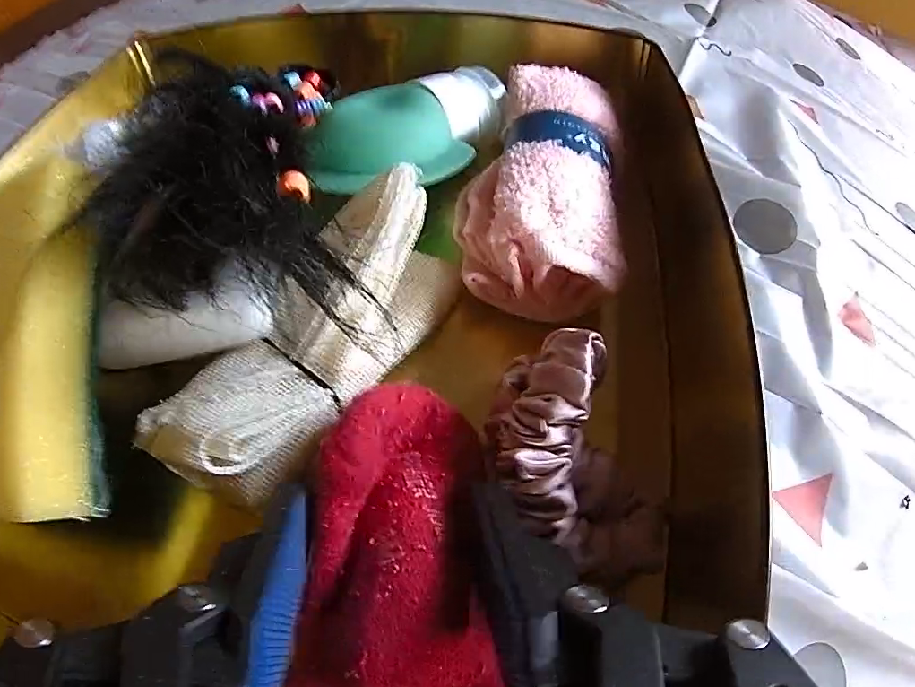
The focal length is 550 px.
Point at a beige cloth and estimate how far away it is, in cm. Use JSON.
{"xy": [249, 420], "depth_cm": 12.9}
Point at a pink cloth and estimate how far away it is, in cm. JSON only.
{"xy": [538, 238], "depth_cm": 14.6}
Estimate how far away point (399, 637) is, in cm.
9.3
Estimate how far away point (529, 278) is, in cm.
15.5
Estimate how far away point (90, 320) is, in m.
0.138
